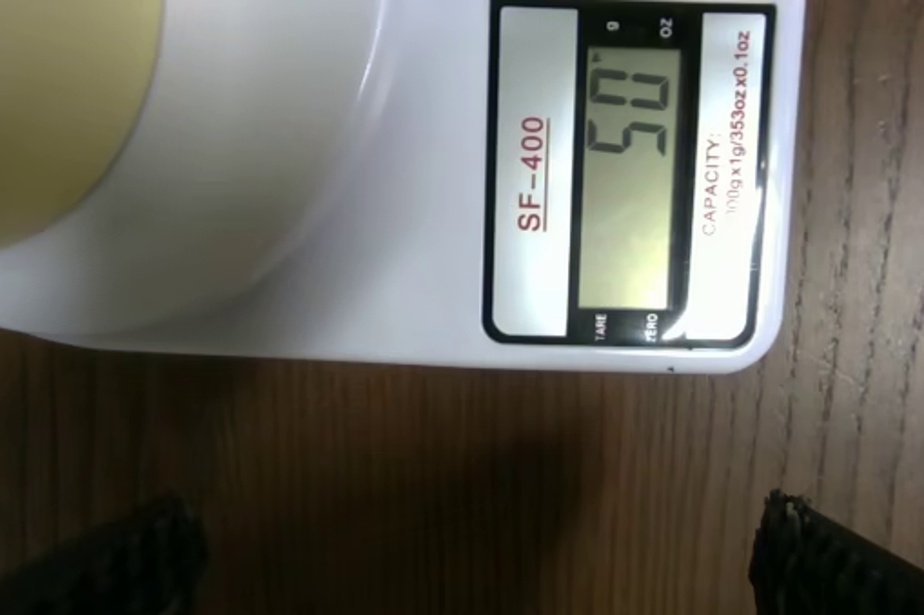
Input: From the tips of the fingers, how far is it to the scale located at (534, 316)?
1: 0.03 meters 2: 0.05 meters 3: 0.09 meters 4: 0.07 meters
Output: 2
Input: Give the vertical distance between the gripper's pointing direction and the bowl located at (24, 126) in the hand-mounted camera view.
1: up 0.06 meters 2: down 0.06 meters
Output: 1
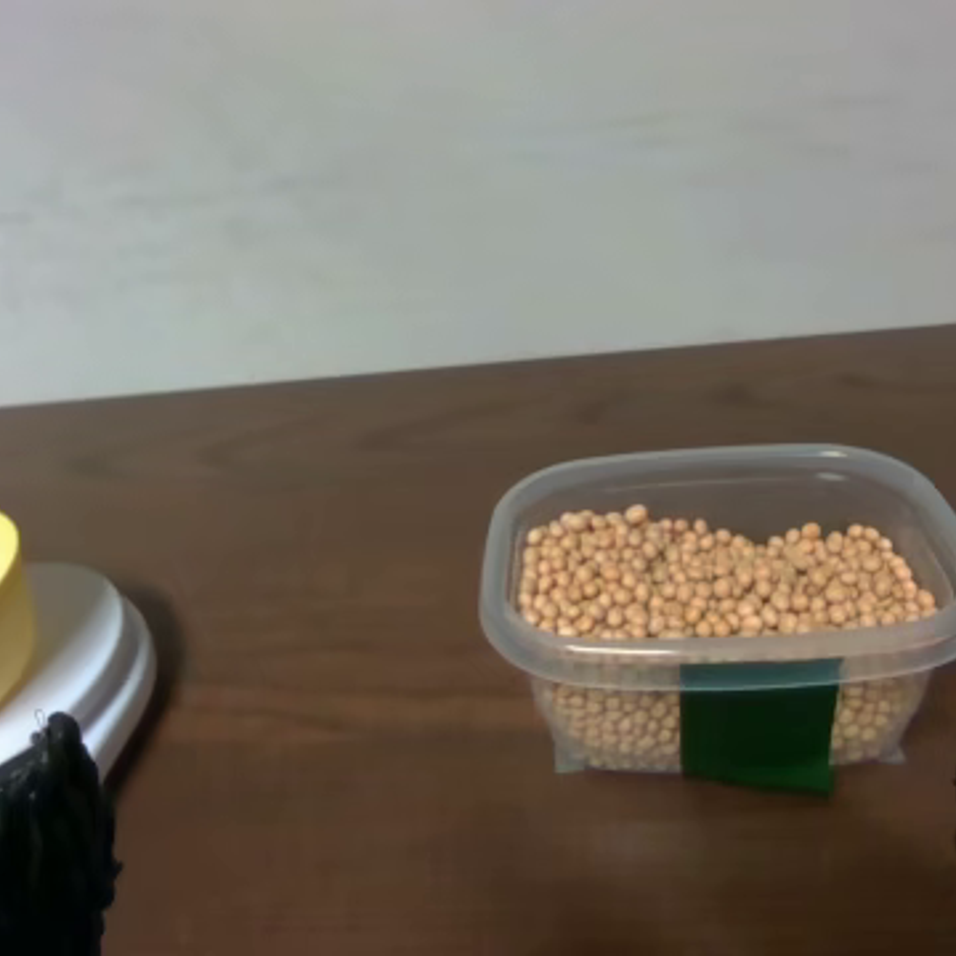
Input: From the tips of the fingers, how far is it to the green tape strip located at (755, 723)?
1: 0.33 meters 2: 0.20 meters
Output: 2
